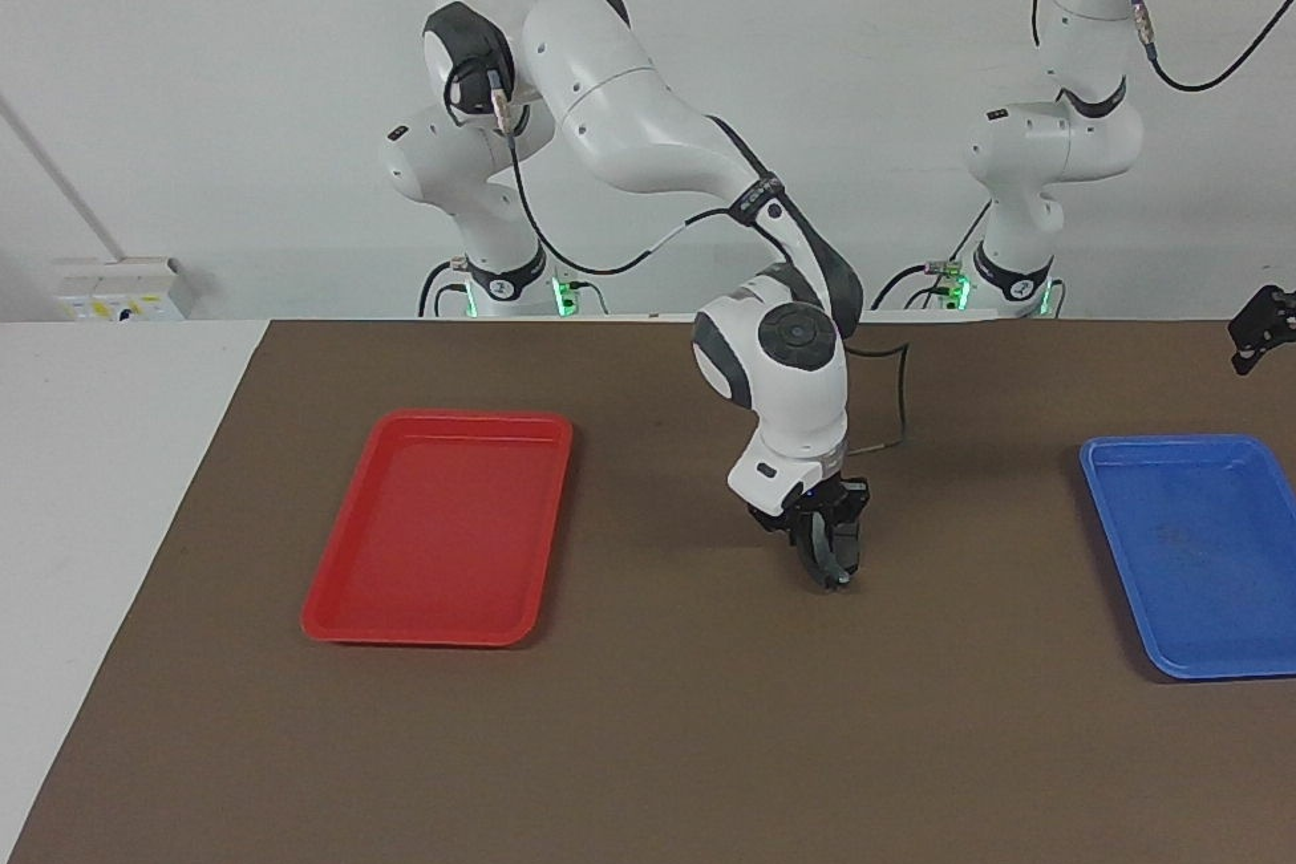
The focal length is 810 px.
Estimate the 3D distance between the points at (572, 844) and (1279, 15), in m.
1.830
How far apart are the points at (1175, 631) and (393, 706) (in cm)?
89.0
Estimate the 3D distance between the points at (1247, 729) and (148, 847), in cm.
114.0
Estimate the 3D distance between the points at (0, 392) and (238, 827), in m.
0.782
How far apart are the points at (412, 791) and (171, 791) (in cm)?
24.2
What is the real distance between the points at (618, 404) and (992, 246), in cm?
63.9
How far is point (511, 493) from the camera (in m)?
1.051
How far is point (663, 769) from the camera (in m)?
0.856
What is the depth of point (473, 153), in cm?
108.8
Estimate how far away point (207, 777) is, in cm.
84.0
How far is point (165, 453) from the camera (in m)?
1.078
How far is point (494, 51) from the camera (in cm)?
77.4
